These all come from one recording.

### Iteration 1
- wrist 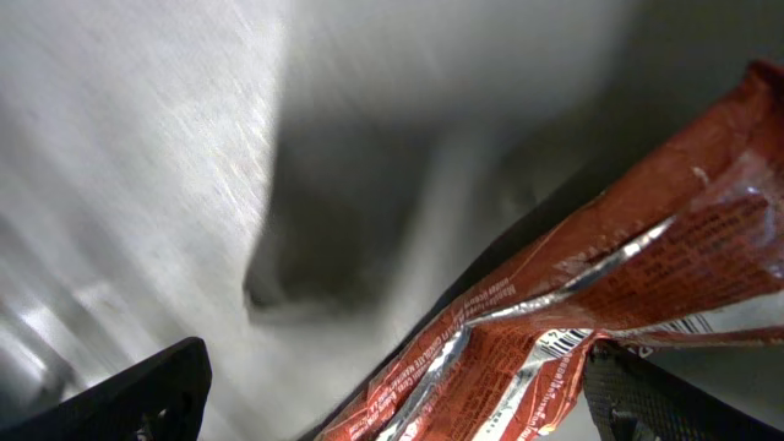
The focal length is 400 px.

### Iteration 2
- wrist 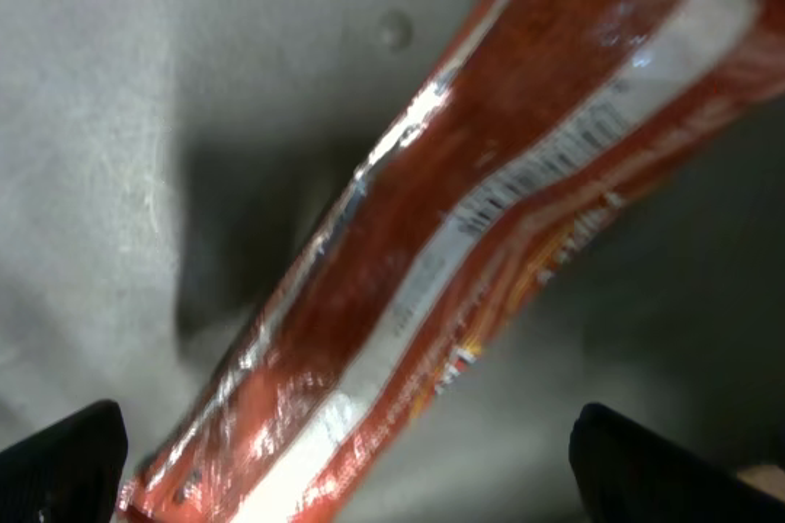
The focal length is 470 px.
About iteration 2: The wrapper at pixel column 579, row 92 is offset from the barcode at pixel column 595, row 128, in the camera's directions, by 4 millimeters to the left, 6 millimeters up and 2 millimeters back.
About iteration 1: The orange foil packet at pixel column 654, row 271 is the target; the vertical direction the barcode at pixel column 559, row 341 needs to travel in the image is up.
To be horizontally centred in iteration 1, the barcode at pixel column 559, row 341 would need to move left.
